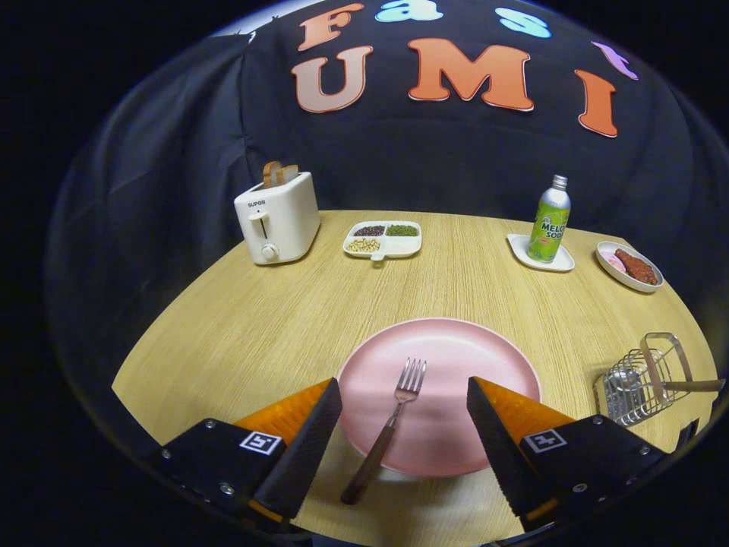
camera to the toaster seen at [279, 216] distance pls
About 0.407 metres.
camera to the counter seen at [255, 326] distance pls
About 0.323 metres.
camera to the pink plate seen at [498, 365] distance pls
About 0.218 metres.
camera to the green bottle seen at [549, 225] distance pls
About 0.334 metres.
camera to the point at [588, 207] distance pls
About 0.505 metres.
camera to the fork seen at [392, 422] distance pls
About 0.168 metres.
